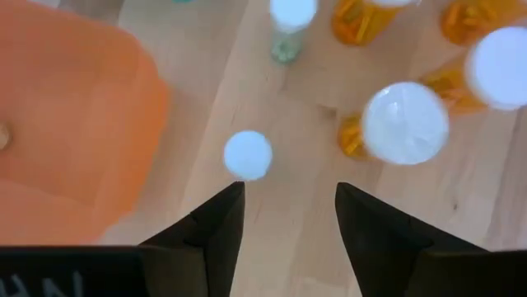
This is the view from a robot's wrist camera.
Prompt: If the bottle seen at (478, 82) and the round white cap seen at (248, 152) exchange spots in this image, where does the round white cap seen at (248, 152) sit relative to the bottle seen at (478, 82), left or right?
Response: right

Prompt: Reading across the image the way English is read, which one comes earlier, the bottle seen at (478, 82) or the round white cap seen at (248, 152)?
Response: the round white cap

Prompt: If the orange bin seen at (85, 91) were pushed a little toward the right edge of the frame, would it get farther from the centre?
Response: no

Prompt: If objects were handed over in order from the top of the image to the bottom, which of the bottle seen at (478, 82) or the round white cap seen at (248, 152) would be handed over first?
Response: the bottle

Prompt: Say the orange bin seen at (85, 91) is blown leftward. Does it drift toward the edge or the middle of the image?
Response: the edge

